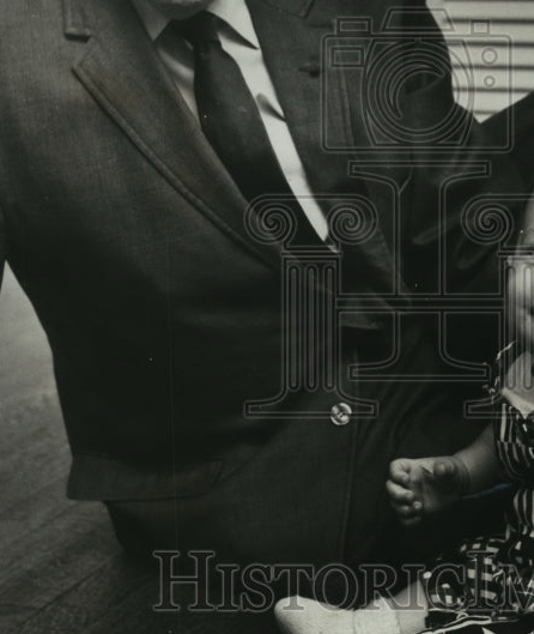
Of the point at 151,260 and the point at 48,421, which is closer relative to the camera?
the point at 151,260

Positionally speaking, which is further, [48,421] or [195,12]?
[48,421]

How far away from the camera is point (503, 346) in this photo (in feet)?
4.68

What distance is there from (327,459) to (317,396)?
2.7 inches

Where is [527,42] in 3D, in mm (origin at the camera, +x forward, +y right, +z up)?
(1594, 299, 314)

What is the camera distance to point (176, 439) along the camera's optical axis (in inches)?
60.5

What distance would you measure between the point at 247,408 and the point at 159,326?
13 cm

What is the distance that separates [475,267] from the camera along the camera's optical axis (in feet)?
4.82

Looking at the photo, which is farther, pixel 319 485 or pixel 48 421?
pixel 48 421

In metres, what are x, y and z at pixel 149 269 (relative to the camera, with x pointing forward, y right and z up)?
(1.46, -0.12, 0.05)

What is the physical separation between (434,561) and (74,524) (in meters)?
0.48

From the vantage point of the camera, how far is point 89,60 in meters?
1.41

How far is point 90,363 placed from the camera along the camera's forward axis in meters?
1.53

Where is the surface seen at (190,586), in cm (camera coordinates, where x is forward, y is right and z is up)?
(155, -8, -29)

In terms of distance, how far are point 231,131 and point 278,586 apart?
1.59ft

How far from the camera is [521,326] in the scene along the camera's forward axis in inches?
52.5

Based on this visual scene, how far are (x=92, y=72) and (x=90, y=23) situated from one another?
0.17 feet

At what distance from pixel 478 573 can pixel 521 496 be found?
9 centimetres

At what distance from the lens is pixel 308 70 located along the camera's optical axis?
1.45 m

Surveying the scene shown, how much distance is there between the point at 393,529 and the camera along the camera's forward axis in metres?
1.52

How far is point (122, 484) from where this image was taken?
1.57 m
